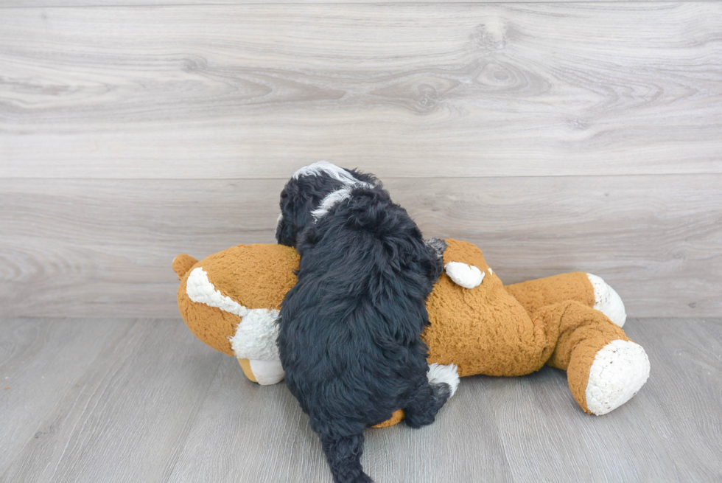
<question>distance from camera to the point at (54, 82)? [centimeters] Round it. Digits only.</question>
<answer>92</answer>
<question>Tell which is farther away: the point at (376, 130) or the point at (239, 319).</question>
<answer>point at (376, 130)</answer>
<question>i need the depth for the teddy bear @ (453, 327)
[centimeters] Round it. Digits only.</question>
<answer>78</answer>
<question>How far is the teddy bear @ (453, 327) from the point at (376, 130)? [centimeters] Round it. Digits only.</question>
<answer>30</answer>
<question>Can you measure the point at (233, 88) to the point at (239, 319)? [centimeters] Round it. Digits only.</question>
<answer>33</answer>
<question>From this vantage point, how far off is the point at (233, 88)? [centimeters] Round it. Digits only.</question>
<answer>90</answer>
